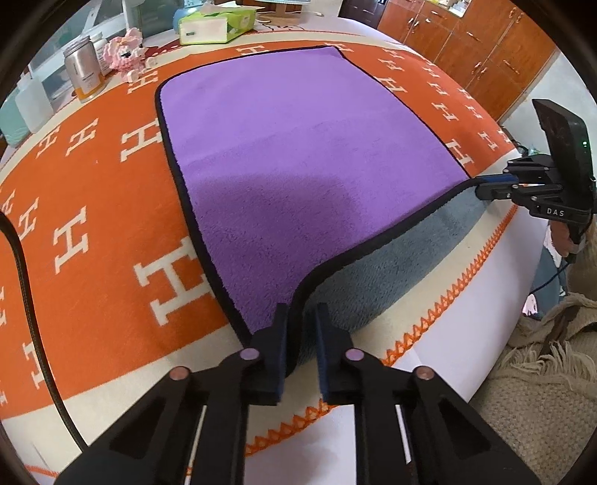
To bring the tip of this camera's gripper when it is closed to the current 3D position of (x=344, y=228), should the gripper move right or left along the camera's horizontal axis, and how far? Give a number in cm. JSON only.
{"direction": "right", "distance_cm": 3.3}

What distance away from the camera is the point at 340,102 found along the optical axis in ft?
0.688

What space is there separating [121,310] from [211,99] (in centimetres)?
20.8

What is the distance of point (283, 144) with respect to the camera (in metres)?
0.173

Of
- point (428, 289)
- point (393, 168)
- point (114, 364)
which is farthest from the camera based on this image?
point (393, 168)

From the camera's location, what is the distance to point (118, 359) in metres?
0.103

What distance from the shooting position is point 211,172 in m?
0.154

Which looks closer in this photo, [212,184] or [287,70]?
[212,184]

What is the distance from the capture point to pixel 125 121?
16.7 cm

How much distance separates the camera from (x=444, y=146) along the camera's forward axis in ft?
0.728

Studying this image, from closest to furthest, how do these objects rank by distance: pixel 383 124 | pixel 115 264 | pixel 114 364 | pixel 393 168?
pixel 114 364
pixel 115 264
pixel 393 168
pixel 383 124

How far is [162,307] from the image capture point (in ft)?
0.399

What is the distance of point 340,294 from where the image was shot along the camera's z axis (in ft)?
0.428

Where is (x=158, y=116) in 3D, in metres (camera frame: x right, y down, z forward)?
(-0.140, -0.137, 0.170)

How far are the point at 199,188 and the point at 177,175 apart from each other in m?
0.025

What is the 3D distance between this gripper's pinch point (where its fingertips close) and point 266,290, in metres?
0.022

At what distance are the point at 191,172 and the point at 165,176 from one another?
0.078 feet

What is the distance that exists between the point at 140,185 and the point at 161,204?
0.104ft

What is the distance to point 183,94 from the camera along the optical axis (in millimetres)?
183

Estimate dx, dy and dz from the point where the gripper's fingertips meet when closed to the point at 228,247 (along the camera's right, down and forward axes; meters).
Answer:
(-0.042, -0.038, 0.007)

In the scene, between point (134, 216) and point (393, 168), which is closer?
point (134, 216)

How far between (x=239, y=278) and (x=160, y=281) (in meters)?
0.053

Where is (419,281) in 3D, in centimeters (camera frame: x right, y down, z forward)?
(9.3, 2.2, 15.6)

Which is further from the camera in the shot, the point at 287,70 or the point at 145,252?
the point at 287,70

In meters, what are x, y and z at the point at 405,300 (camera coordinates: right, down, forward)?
(0.077, 0.034, 0.148)

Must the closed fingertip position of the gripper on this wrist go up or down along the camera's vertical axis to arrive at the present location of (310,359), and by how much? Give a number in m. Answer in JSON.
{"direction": "down", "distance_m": 0.028}
